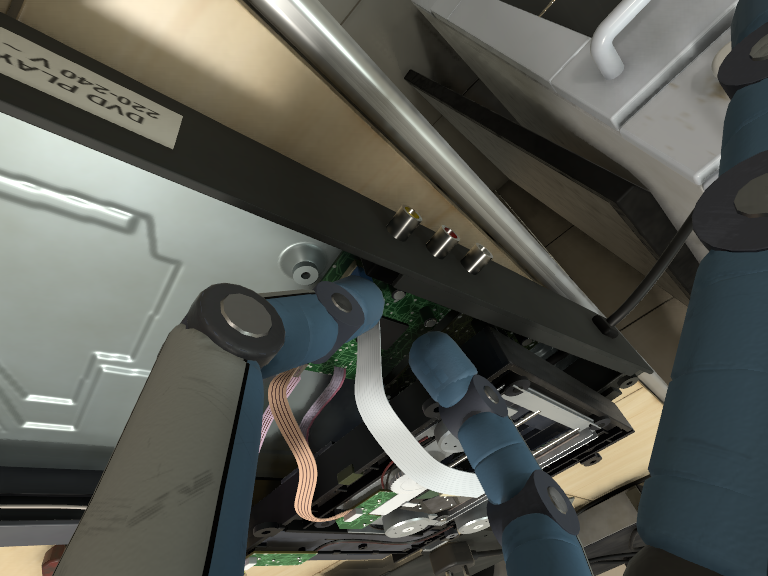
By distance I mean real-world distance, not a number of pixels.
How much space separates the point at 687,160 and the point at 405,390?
30.8 cm

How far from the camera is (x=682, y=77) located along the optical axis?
346mm

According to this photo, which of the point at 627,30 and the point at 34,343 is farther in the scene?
the point at 627,30

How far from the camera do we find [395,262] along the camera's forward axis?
120 mm

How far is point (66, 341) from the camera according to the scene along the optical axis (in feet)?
0.51

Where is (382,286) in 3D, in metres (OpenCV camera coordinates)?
(-0.001, -0.001, 0.166)

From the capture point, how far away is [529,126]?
968mm

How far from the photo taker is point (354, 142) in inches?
5.24

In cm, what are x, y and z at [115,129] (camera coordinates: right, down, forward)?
(-5.6, -3.3, 8.5)

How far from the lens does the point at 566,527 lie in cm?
10.4

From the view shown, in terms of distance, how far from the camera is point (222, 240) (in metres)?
0.14

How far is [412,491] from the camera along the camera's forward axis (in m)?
0.18

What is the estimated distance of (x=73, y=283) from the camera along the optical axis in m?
0.14

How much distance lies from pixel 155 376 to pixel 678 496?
69 mm

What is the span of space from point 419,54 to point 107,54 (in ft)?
3.29

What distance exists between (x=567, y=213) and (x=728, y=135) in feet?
3.01

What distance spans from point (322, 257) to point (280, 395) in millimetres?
52

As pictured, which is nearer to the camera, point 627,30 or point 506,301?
point 506,301

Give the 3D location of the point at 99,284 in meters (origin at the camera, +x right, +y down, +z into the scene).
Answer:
(-0.100, -0.001, 0.143)

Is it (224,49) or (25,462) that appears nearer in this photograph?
(224,49)

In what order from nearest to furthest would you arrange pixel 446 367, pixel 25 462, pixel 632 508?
pixel 446 367, pixel 25 462, pixel 632 508

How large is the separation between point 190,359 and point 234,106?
0.08 m

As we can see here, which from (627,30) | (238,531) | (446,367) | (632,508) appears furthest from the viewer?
(632,508)
